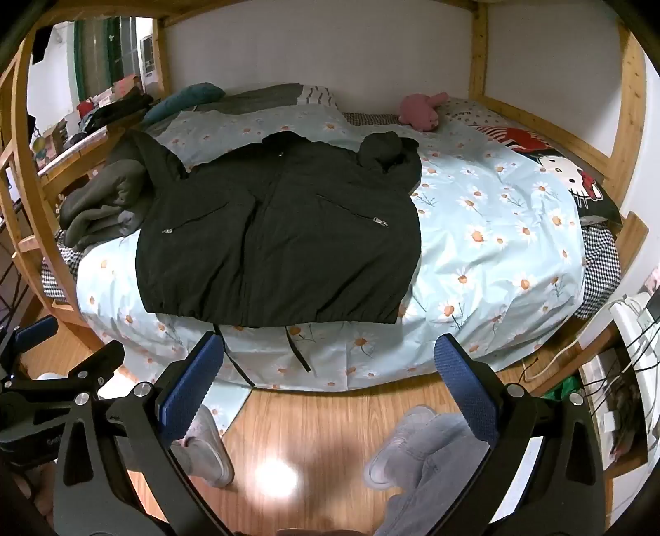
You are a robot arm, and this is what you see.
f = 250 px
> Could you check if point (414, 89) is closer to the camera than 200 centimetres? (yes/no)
Yes
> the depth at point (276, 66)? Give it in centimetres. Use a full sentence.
Point (276, 66) appears at a camera distance of 109.8 centimetres.
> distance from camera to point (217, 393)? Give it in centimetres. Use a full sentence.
Along the camera's viewing axis, point (217, 393) is 70.7 centimetres out.
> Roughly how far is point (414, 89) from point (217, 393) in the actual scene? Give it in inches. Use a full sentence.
Measured in 3D, the distance from point (414, 89) to point (217, 393) is 71.0 inches.
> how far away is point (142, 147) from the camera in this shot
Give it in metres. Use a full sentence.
Measured from the camera, point (142, 147) is 0.497 metres away.
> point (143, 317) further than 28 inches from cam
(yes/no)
No
